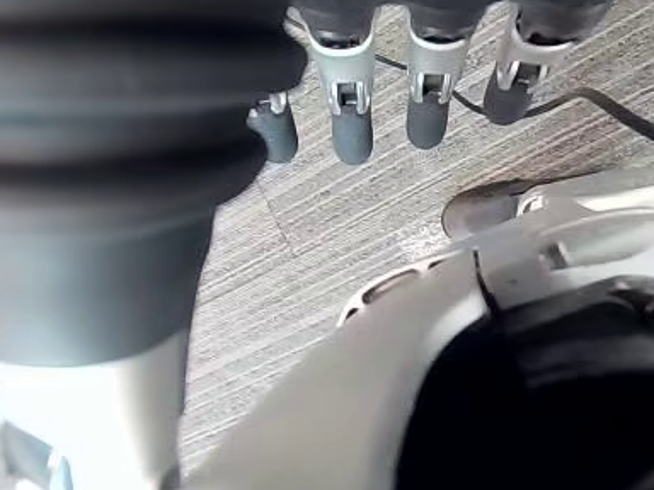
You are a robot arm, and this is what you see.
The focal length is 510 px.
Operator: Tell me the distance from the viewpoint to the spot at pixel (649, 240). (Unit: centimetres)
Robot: about 16 cm
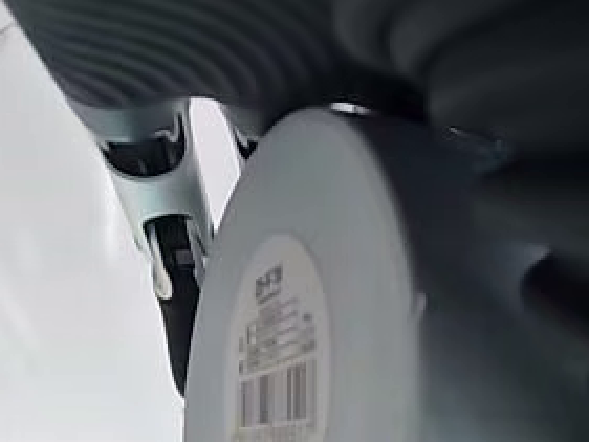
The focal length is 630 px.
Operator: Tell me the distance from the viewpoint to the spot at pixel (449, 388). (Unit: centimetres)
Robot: about 6 cm
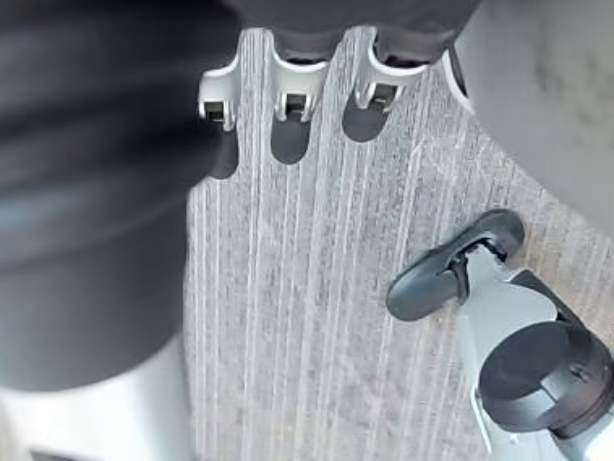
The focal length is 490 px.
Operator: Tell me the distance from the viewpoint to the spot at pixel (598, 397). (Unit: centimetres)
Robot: about 36 cm
